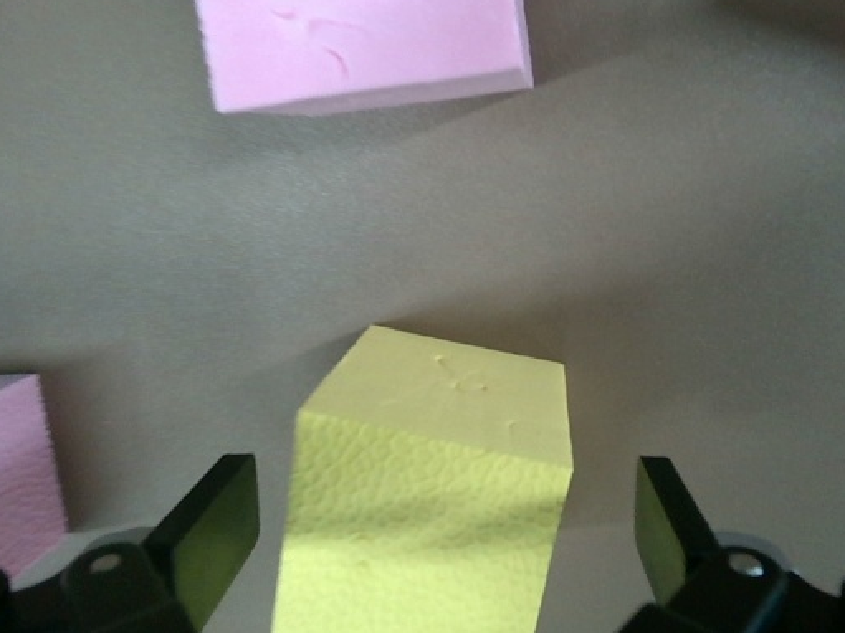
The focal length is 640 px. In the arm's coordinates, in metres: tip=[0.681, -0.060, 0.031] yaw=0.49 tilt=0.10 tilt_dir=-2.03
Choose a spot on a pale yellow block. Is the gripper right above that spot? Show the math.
Pale yellow block: at (434, 493)
Where the gripper would land: (446, 492)
Error right in the image ≈ 0.001 m
Error up in the image ≈ 0.015 m
Image right, in the arm's axes = (cos(yaw), sin(yaw)) = (cos(0.49), sin(0.49)) = (0.882, 0.471)
Image up, in the arm's axes = (-sin(yaw), cos(yaw)) = (-0.471, 0.882)
Move = error right * image right + error up * image up = 0.001 * (0.882, 0.471) + 0.015 * (-0.471, 0.882) = (-0.006, 0.014) m
Target = tip + move = (0.681, -0.060) + (-0.006, 0.014) = (0.675, -0.046) m
Distance to move = sqrt((-0.006)^2 + 0.014^2) = 0.015 m
Lined up (within 0.02 m)? 0.015 < 0.02, so yes
